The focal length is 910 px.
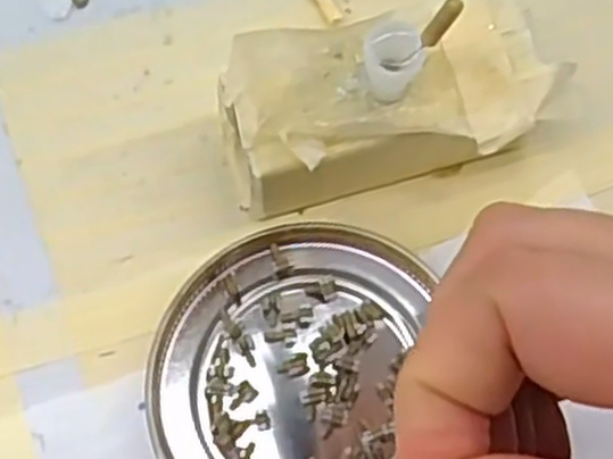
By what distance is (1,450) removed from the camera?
22.7 cm

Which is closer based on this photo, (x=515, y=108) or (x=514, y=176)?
(x=515, y=108)

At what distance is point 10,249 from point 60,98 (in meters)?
0.04

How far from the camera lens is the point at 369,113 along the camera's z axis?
22.0 centimetres

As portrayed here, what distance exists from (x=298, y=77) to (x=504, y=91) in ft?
0.17

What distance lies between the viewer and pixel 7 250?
0.794 feet

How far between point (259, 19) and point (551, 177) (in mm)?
96

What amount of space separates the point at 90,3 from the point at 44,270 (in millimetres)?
81

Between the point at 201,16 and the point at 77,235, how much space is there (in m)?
0.07

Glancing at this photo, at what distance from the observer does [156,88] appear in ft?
0.84

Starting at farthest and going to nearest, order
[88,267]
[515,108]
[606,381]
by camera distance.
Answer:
[88,267], [515,108], [606,381]

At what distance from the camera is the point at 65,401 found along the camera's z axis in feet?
0.76

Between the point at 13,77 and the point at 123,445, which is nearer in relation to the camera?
the point at 123,445

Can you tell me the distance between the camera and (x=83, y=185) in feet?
0.81

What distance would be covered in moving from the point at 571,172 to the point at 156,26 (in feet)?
0.41

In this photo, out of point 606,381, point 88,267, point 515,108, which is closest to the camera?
point 606,381

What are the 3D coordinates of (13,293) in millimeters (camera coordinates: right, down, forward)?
(-76, 16, 239)

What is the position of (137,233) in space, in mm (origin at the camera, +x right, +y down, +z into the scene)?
(-45, 1, 244)

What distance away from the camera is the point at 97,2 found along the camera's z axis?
10.48 inches

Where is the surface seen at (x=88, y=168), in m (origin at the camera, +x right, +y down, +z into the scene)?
(-0.059, -0.017, 0.248)

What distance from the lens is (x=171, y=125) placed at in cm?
25.3

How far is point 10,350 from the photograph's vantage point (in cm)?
23.4

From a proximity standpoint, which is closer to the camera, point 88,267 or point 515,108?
point 515,108
